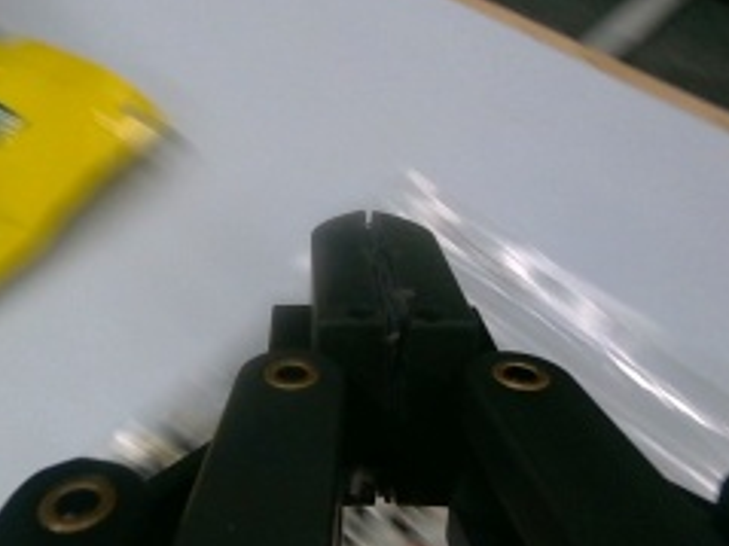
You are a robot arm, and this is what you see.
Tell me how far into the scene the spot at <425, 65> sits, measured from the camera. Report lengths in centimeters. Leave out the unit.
33
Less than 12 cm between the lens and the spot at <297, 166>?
no
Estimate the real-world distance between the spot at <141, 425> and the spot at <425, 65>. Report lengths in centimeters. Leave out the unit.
22
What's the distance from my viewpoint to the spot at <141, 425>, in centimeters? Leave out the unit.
21
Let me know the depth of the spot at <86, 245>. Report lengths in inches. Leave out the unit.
10
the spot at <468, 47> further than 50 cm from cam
no
